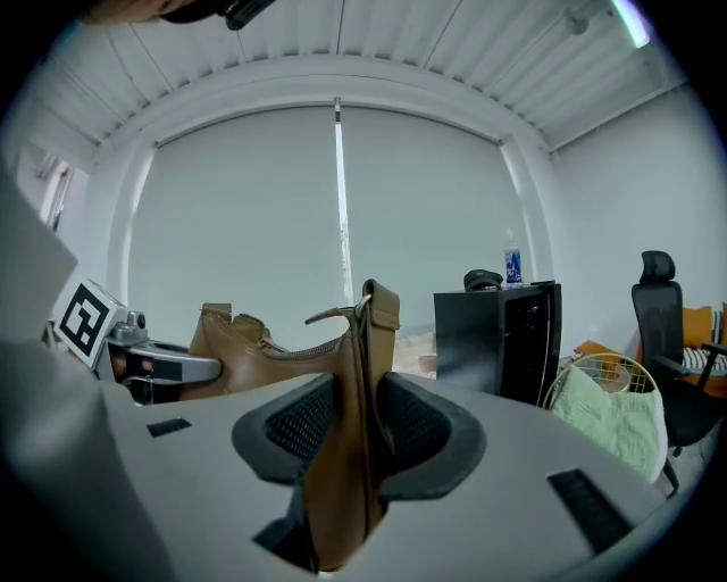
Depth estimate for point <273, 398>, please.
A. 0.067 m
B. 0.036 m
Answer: A
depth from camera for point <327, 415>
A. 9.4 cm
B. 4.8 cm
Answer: A
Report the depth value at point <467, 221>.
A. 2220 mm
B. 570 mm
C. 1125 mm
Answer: C
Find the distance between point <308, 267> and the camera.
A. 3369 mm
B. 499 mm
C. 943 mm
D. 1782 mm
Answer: C
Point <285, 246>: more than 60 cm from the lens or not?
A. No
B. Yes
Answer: B
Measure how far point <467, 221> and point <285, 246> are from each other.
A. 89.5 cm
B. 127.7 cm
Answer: B
